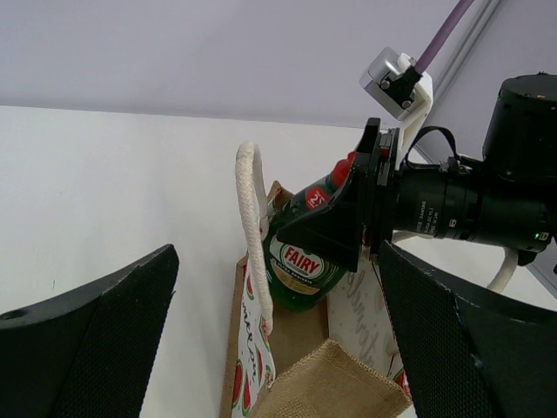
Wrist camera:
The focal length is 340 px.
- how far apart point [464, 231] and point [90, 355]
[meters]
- 0.246 meters
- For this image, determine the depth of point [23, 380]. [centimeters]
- 6.3 centimeters
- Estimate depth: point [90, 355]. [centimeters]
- 8.4 centimeters
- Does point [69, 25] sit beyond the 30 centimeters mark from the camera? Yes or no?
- yes
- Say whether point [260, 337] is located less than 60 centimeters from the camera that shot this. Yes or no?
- yes
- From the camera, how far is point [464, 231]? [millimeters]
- 249 millimeters
